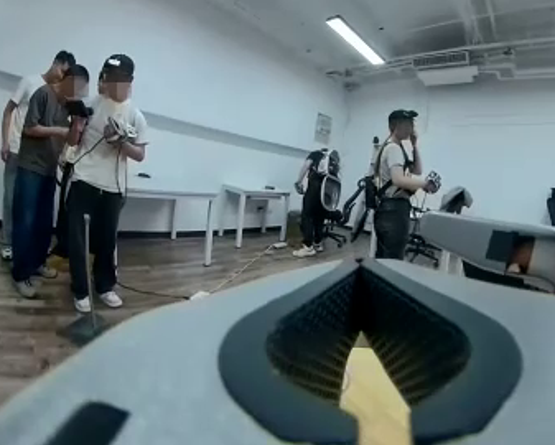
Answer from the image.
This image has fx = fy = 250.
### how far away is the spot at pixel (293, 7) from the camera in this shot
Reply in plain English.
Roughly 2.55 metres from the viewpoint.

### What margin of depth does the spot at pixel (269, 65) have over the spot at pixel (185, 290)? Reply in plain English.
Roughly 1.18 metres.

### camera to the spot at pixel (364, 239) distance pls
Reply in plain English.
Estimated at 4.03 metres.

